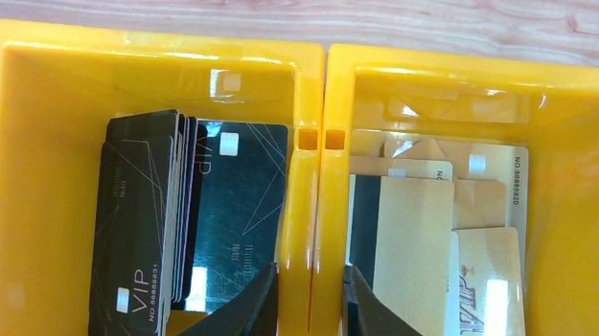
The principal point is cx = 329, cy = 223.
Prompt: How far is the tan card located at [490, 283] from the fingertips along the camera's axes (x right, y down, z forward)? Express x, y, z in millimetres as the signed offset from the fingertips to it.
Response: (84, 10, 50)

